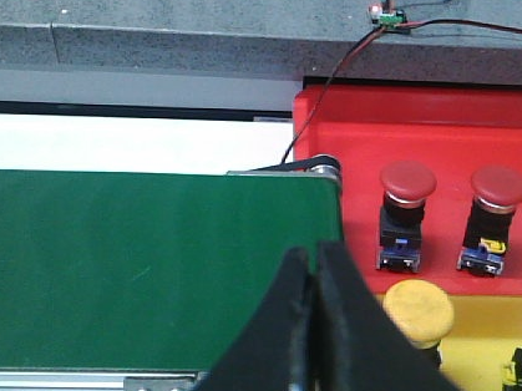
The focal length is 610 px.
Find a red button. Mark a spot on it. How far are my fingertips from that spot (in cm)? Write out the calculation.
Where the fingertips would meet: at (324, 294), depth ≈ 11.7 cm
Red button: at (408, 181), depth ≈ 41.0 cm
Forward = object depth - fingertip depth = 41.0 - 11.7 = 29.3 cm
Right of the fingertips ≈ 6.3 cm
Down from the fingertips ≈ 0.5 cm
Distance = √(forward² + right² + down²) = √(29.3² + 6.3² + 0.5²) = 30.0 cm
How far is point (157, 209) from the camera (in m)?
0.39
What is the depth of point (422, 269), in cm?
44.8
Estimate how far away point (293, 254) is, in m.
0.11
